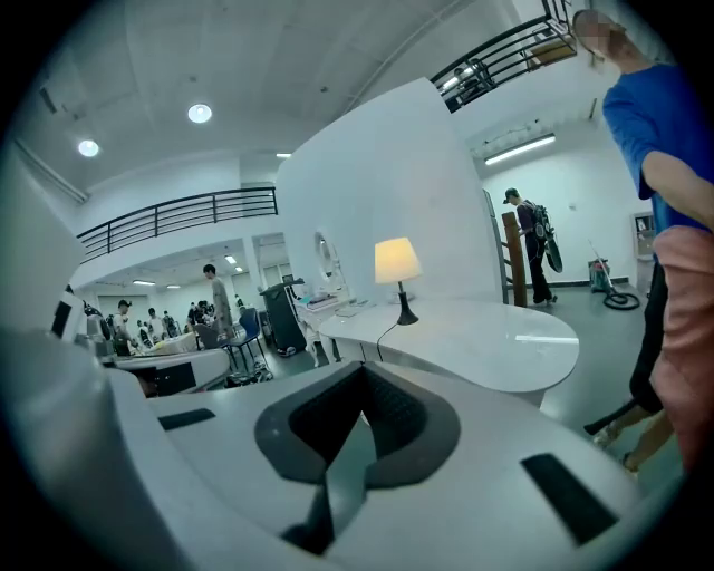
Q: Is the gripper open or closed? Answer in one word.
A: Open
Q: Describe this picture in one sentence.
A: A fisheye view of a large indoor room shows a white table with a lit lamp, a curved white partition, and several people standing around.
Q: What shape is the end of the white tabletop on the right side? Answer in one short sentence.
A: The end of the white tabletop is rounded.
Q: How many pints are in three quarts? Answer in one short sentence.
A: There are six pints in three quarts.
Q: Tell me the distance from the viewpoint to the surface at (x=351, y=250). Measure in cm.
A: 156.7 centimeters
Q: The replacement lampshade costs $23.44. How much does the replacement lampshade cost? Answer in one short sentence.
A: The replacement lampshade costs $23.44.
Q: depth from camera for the surface at (x=295, y=201)
Measure in cm.
A: 257.0 centimeters
Q: The lamp @ (x=398, y=264): less than 90 centimeters from camera?
A: yes
